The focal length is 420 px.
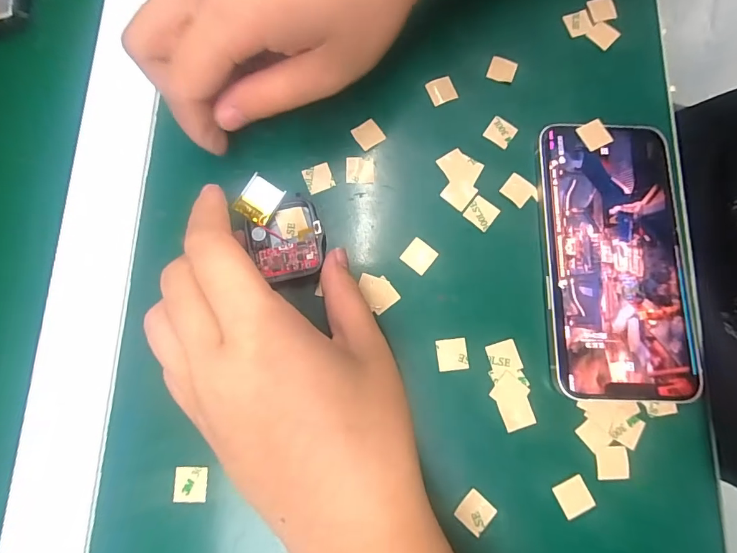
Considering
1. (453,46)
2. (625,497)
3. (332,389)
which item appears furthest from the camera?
(453,46)

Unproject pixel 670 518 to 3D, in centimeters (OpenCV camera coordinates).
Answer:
(14.1, 11.3, 20.7)

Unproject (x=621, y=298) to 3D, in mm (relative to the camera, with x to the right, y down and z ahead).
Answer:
(128, 11, 215)

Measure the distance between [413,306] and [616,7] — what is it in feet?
0.73

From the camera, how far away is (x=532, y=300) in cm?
22.1

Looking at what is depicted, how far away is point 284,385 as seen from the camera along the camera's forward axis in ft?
0.49

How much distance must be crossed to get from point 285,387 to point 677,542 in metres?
0.20

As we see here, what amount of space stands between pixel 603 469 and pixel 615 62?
0.742ft

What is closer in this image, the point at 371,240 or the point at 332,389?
the point at 332,389

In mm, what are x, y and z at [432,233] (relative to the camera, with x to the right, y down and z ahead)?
(34, -24, 228)

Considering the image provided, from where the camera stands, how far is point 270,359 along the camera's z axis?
14.9cm

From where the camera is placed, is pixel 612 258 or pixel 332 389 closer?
pixel 332 389

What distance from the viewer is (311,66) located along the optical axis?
0.584 feet

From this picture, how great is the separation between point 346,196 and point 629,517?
209 mm

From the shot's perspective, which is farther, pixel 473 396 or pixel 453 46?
pixel 453 46

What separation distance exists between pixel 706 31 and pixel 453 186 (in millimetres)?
1359

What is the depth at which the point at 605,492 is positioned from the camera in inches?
8.28

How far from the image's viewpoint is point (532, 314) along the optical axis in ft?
0.72

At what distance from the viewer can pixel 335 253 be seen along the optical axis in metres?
0.21

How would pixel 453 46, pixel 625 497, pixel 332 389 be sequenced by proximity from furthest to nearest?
pixel 453 46, pixel 625 497, pixel 332 389

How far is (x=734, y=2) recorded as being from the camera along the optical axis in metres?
1.04

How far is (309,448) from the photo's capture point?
0.15 m

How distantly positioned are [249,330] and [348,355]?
0.136 ft
